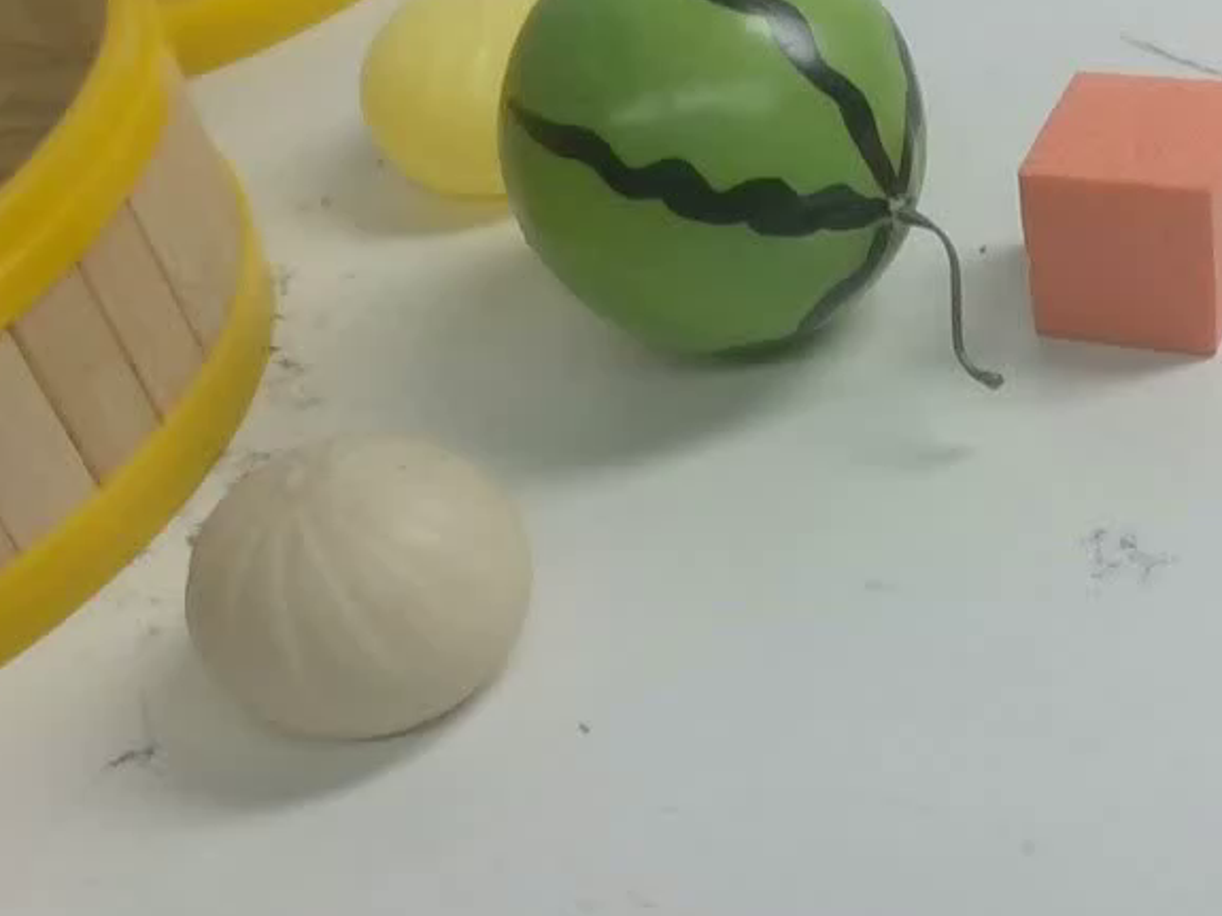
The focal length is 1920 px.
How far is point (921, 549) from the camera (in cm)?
32.6
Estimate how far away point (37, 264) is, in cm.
32.0
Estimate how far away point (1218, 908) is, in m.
0.269
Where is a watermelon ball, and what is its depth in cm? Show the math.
Location: (710, 115)
Edge pixels: (524, 233), (922, 126)
Apparent size = √((922 − 524)² + (233 − 126)²) = 412 px
Actual size ≈ 7.2 cm
Depth = focal length × actual size ÷ apparent size = 1920 × 7.2 ÷ 412 = 33.6 cm
